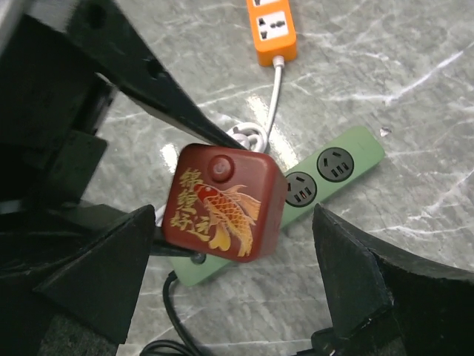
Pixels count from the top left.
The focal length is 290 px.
Query: Taking the green power strip as the fixed target, in which direction, right or left, must the red plug cube at pixel (x=226, y=204) travel within the frame?
Result: right
Query: Picture-wise, is the red plug cube at pixel (x=226, y=204) up or down from the green power strip?
Result: down
Query: is the red plug cube at pixel (x=226, y=204) too wide for a gripper opening of 0.032 metres? Return a boolean.
Result: True
Query: Along the camera's depth axis, is the red plug cube at pixel (x=226, y=204) closer or farther than the green power strip?
Result: closer
